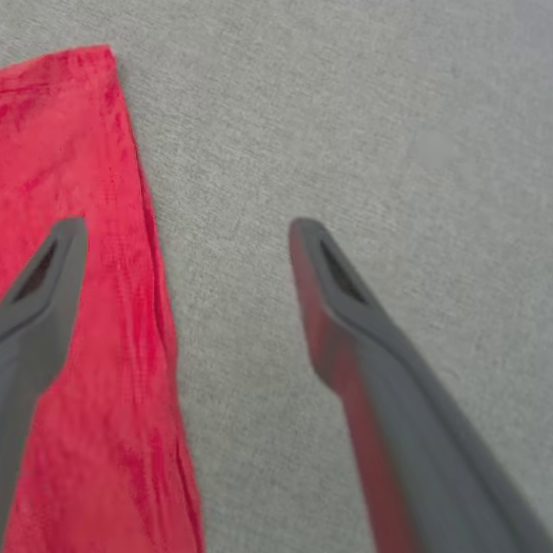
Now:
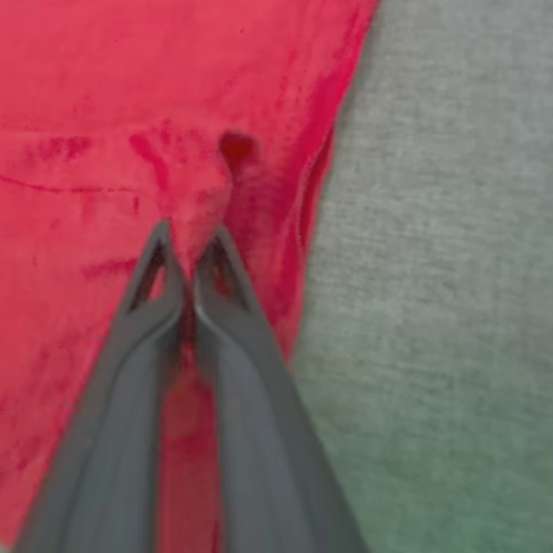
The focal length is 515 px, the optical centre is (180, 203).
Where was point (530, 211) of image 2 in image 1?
[254, 371]
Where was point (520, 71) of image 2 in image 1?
[277, 301]
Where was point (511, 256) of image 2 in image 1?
[240, 389]
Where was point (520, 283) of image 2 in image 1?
[239, 402]
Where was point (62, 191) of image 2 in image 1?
hidden
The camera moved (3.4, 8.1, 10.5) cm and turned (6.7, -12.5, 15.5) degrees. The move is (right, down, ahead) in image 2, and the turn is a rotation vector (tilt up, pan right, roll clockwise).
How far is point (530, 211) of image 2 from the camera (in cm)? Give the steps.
Match in image 1: (254, 371)
Lens distortion: small
With the camera's turn undone = (254, 371) rotated by (-6.7, 12.5, -15.5) degrees = (437, 409)
Disparity in y = 409 - 211 = 198 px
Pixels from centre = 409 - 203 = 206 px
Depth = (focal length * move down - pixels from centre * move ahead) / disparity = (515 * 8.1 - 206 * 10.5) / 198 = (4171.5 - 2163) / 198 = 2008.5 / 198 = 10.1 cm
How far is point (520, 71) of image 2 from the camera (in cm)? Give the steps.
Match in image 1: (277, 301)
Lens distortion: too large to triangulate
Depth: about 11.2 cm
